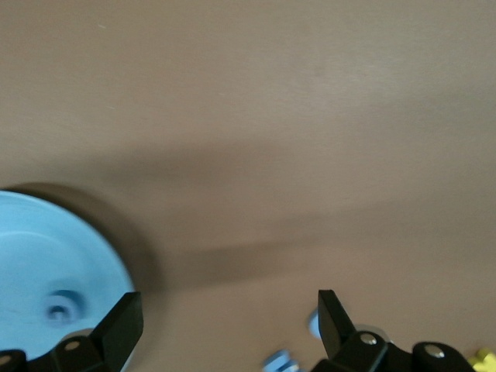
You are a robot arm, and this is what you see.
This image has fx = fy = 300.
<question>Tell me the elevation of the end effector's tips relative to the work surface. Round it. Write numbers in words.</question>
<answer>three inches</answer>
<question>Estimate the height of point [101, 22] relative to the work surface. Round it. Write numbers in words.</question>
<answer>zero inches</answer>
